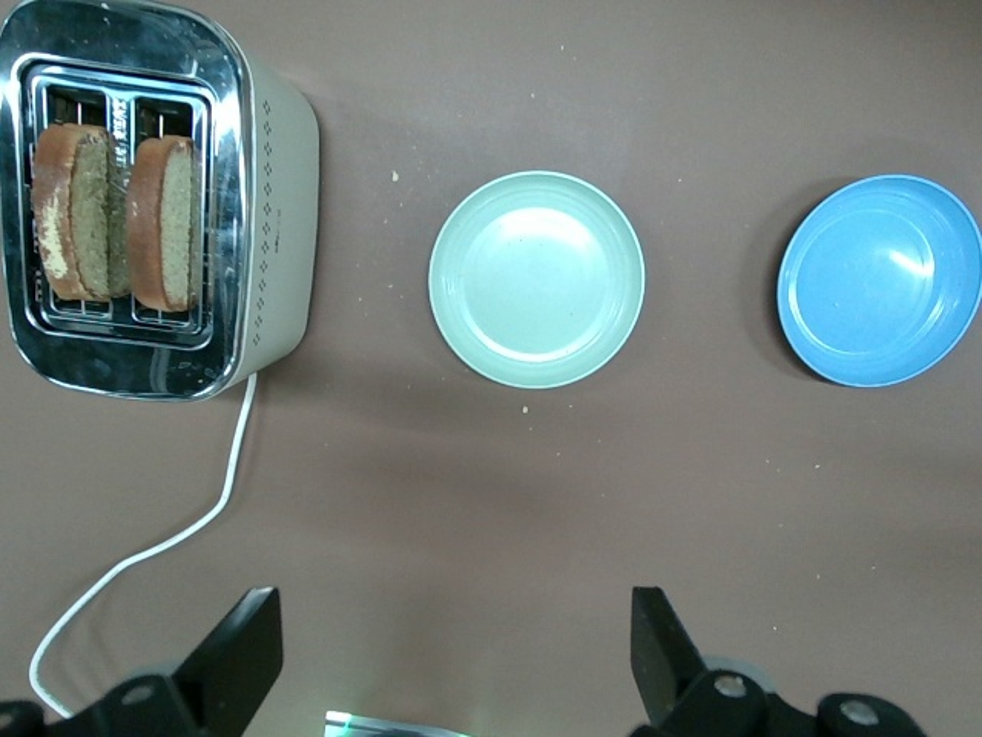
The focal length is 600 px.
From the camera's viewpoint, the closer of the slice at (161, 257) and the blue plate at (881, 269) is the slice.
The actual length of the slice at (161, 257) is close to 0.099 metres.
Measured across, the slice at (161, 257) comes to 0.037 metres.
